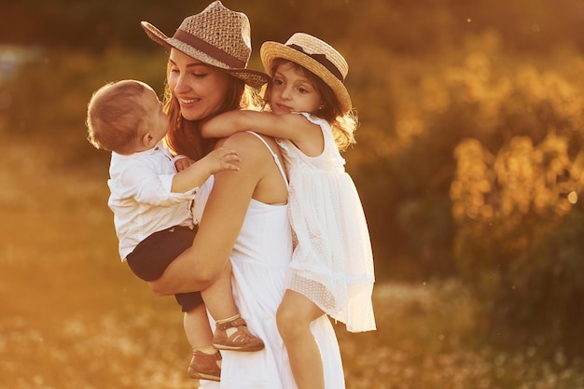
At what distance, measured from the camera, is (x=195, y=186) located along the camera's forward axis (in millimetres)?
5305

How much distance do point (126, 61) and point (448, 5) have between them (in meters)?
8.76

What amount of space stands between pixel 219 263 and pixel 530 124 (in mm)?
11599

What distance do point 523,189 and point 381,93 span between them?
1404 centimetres

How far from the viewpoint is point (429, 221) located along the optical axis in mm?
18495

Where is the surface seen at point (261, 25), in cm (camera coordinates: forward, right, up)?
(4823, -87, 486)

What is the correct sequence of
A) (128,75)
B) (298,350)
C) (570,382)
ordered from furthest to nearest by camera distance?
(128,75)
(570,382)
(298,350)

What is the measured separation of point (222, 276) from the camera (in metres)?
5.41

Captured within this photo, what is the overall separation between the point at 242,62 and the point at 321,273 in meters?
0.84

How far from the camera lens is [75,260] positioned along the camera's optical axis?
21560 millimetres

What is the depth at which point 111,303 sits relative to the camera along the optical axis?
18.5 metres

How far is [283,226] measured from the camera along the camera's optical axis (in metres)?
5.47

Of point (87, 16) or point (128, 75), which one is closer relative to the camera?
point (128, 75)

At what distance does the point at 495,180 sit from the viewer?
15299 mm

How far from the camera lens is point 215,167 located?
5211 mm

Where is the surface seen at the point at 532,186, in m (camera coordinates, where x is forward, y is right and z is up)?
(13.51, 1.94, 0.07)

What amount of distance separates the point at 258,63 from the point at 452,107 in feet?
52.4

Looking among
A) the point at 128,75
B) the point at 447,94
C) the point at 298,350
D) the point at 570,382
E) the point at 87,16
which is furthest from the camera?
the point at 87,16

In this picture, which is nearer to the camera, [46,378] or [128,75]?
[46,378]

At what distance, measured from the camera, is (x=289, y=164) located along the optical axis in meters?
5.55

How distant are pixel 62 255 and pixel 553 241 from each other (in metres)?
10.7

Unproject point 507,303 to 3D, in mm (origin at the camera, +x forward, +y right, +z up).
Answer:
(13284, 1713, -866)
